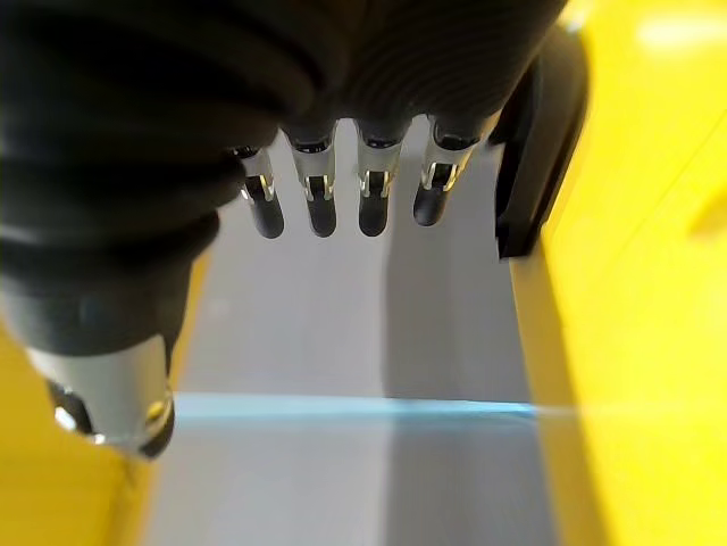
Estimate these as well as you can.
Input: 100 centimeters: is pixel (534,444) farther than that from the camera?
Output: Nope
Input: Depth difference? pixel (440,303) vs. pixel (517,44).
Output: About 87.7 centimeters
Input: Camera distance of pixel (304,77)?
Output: About 5.2 centimeters
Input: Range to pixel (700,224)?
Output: About 27.3 centimeters
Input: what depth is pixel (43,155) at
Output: About 4.2 centimeters
